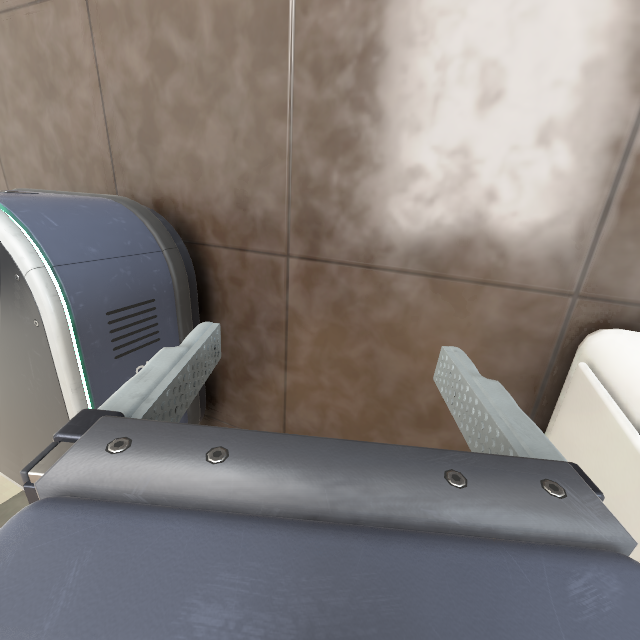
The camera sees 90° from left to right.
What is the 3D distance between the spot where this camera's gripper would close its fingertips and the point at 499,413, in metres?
0.080

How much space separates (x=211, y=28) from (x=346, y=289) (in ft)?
1.278

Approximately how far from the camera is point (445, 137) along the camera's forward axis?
1.158 ft

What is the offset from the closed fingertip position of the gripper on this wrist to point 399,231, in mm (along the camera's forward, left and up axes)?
(240, -96, 128)

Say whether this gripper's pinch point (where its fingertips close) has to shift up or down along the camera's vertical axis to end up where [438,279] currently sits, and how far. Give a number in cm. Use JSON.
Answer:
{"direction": "up", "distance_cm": 6.7}

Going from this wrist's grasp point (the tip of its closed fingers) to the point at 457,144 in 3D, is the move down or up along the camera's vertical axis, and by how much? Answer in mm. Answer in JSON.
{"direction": "up", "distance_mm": 210}

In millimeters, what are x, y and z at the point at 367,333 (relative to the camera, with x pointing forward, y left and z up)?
(465, -69, -20)

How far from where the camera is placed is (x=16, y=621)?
1.55 inches

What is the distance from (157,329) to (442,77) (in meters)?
0.471

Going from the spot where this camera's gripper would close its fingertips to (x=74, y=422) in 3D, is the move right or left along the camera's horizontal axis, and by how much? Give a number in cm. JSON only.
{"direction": "left", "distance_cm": 6.9}

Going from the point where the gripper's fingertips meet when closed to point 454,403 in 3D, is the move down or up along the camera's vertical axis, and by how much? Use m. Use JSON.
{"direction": "down", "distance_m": 0.020}

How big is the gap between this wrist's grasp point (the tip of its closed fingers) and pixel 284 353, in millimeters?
383

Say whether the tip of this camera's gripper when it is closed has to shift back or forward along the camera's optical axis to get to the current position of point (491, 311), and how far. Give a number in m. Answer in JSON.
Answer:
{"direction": "forward", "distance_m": 0.225}

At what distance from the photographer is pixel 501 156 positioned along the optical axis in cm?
33.8

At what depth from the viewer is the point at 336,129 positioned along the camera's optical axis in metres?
0.397

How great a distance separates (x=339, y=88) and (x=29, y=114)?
64.0 centimetres

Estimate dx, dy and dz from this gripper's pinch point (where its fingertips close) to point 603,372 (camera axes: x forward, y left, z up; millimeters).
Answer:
(118, -246, -30)

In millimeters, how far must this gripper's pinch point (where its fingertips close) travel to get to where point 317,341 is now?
342

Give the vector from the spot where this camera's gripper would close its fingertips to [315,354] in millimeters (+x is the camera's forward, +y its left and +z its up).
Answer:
(350, 12, -40)

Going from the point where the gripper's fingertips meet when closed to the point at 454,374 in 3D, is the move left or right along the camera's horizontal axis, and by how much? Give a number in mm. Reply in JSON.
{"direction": "right", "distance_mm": 55}
